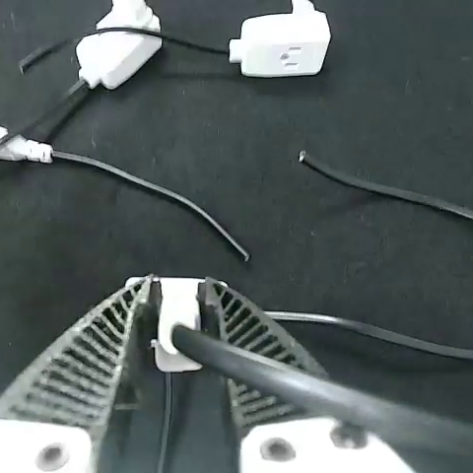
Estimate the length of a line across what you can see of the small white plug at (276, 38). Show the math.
True size ≈ 5.1 cm
Edge pixels: (240, 38), (330, 38)
Size in the image = 330 - 240 = 90 px
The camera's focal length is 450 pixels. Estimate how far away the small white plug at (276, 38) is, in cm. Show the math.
Distance = focal length * true size / size in the image = 450 * 5.1 / 90 = 25.5 cm
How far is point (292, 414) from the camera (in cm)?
8.3
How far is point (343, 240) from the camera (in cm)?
23.3
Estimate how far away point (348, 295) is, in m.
0.223
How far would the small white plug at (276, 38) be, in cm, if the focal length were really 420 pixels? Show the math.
Distance = focal length * true size / size in the image = 420 * 5.1 / 90 = 23.8 cm
